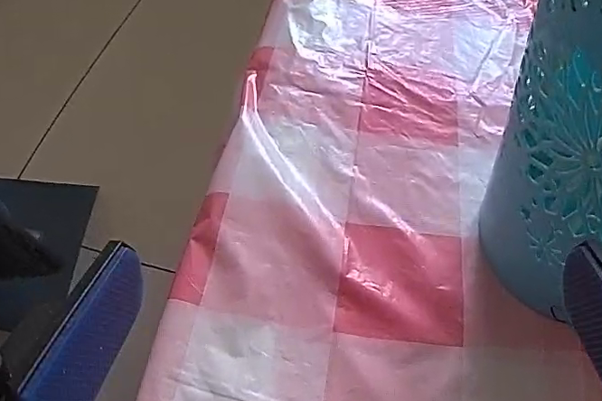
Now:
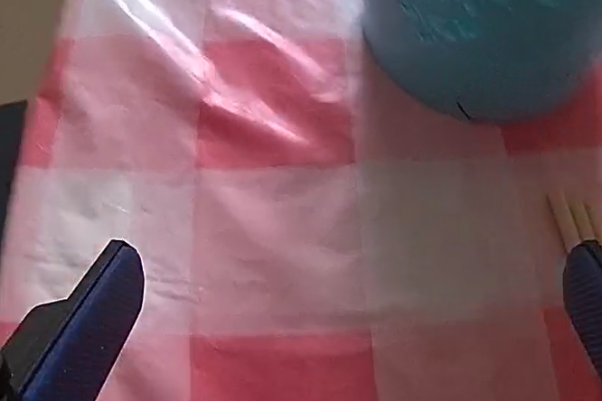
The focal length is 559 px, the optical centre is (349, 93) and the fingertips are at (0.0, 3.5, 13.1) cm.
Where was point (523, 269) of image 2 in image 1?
out of view
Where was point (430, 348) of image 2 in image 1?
out of view
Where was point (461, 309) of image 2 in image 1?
out of view
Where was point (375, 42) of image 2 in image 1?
[490, 247]
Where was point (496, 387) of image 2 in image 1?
out of view
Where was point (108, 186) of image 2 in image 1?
[254, 332]
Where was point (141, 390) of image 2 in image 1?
out of view
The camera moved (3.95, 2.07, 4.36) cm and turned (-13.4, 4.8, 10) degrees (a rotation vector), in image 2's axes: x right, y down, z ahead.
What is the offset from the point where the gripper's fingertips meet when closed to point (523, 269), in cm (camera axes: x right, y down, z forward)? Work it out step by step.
Same point in image 1: out of view, so can't triangulate
Depth by eye ≈ 17.0 cm
Right of the camera ≈ 5.7 cm
Down from the camera ≈ 5.8 cm
From the fingertips = (right, down, depth) - fingertips = (5.7, 5.8, 17.0) - (0.0, 3.5, 13.1) = (5.7, 2.3, 3.9) cm
Is that point where the fingertips would close? no
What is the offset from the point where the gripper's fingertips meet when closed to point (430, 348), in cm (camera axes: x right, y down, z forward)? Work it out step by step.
Same point in image 1: out of view, so can't triangulate
Depth by eye ≈ 15.5 cm
Right of the camera ≈ 2.4 cm
Down from the camera ≈ 7.7 cm
From the fingertips = (right, down, depth) - fingertips = (2.4, 7.7, 15.5) - (0.0, 3.5, 13.1) = (2.4, 4.2, 2.4) cm
Is that point where the fingertips would close? no
